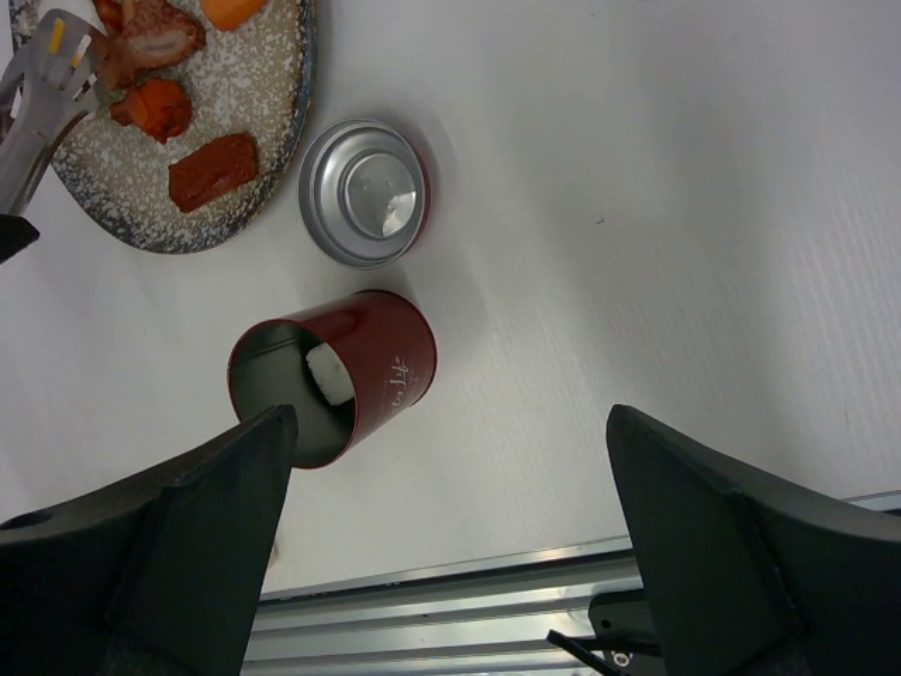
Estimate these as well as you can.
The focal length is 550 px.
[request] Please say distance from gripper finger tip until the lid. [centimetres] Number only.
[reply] 25
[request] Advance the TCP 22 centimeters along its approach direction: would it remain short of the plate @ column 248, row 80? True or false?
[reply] True.
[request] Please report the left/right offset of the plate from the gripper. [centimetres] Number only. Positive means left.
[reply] 13
